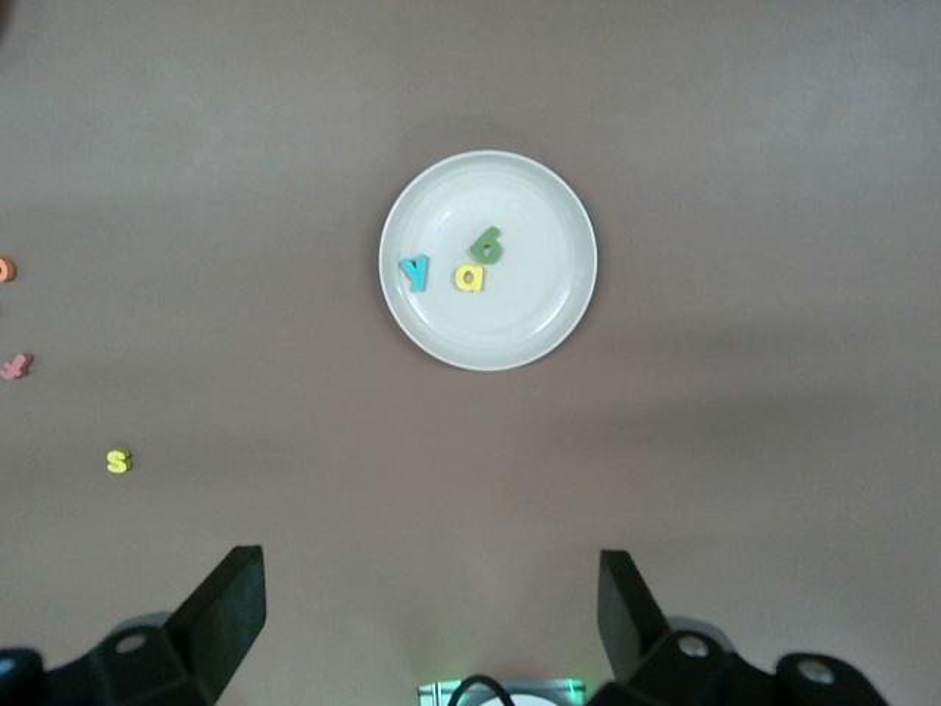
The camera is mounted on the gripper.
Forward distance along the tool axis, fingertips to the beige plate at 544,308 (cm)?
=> around 38.9 cm
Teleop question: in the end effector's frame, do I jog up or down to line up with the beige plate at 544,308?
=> up
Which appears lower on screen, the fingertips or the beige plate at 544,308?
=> the fingertips
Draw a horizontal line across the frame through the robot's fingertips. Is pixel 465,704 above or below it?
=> below
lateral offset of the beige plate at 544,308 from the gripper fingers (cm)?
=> 8.2 cm right
